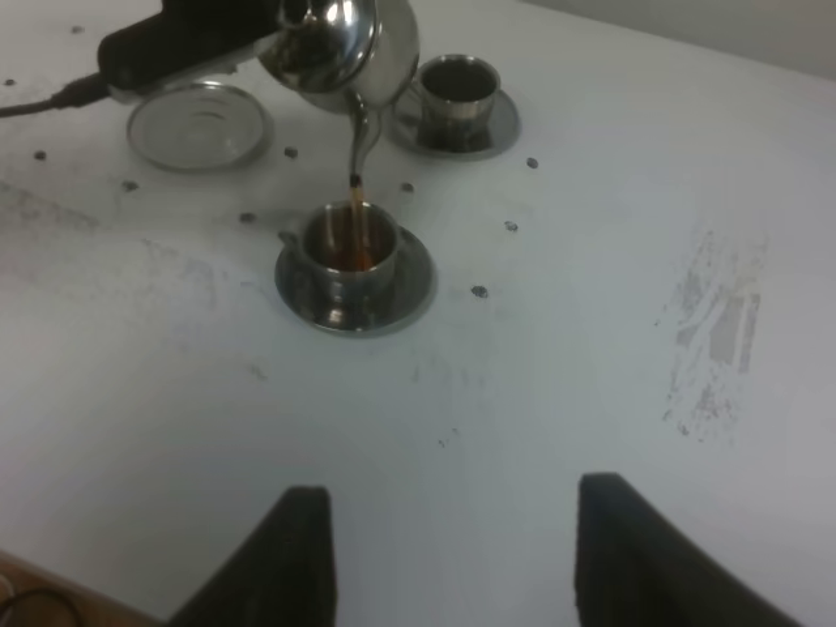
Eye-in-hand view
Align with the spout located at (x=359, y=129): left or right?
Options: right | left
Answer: left
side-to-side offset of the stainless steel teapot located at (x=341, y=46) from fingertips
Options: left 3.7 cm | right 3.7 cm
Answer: left 3.7 cm
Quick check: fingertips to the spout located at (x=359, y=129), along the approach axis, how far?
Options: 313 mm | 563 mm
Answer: 313 mm
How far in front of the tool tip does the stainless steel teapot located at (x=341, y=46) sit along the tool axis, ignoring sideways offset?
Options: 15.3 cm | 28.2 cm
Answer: 28.2 cm
